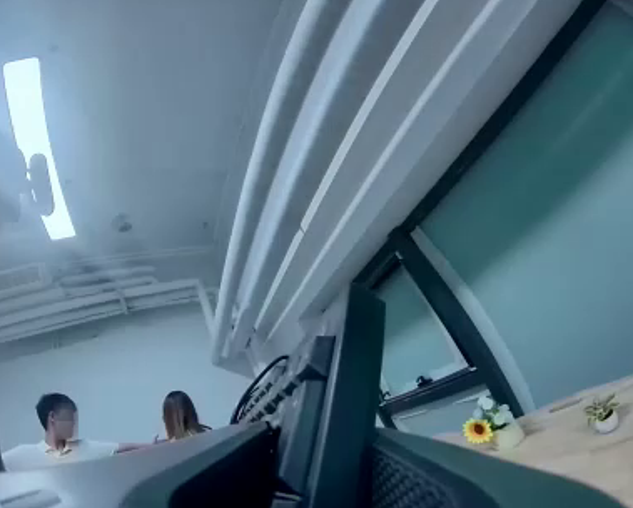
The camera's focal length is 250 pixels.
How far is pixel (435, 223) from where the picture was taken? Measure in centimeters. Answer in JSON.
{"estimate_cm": 128.7}

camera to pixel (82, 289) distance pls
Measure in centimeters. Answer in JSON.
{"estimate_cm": 187.1}

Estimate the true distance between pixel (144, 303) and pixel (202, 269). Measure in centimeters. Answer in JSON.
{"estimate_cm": 76.1}

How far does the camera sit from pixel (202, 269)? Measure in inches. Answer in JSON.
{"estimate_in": 109.5}

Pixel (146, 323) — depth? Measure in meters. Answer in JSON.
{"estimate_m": 2.268}

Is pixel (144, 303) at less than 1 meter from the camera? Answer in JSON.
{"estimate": false}

